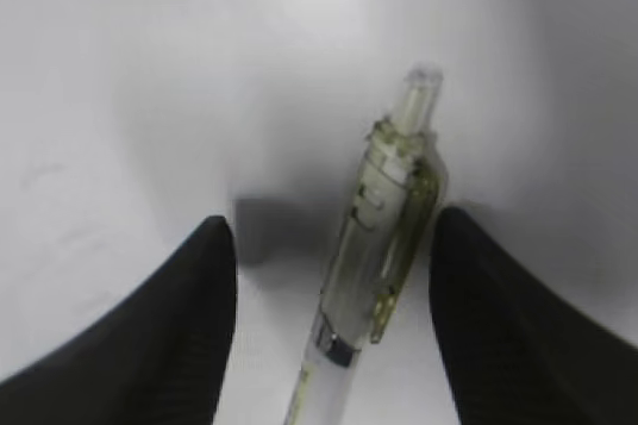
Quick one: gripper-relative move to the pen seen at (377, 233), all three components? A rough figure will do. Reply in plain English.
1 cm right, 1 cm up and 1 cm back, gripper frame.

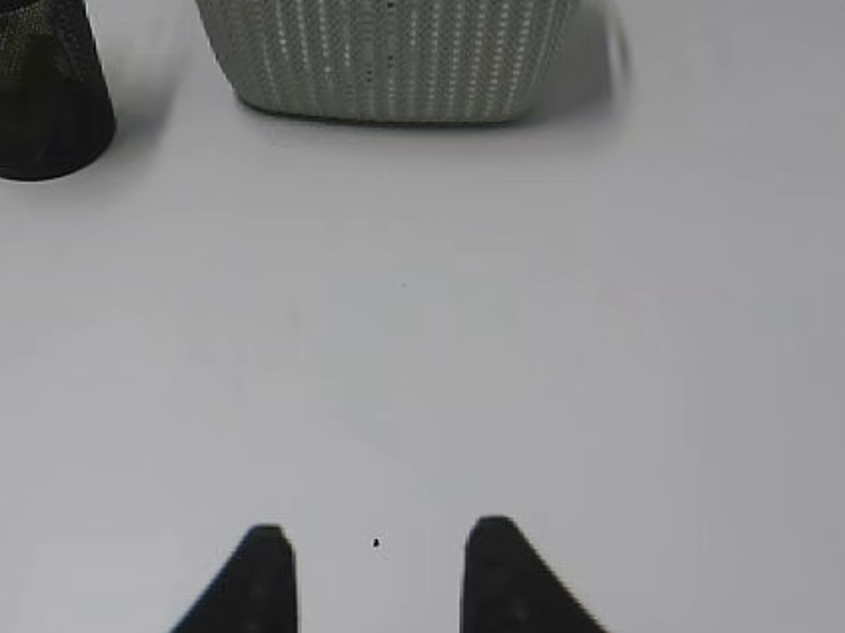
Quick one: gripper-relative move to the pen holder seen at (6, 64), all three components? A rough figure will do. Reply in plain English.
16 cm left, 2 cm up and 37 cm forward, gripper frame.

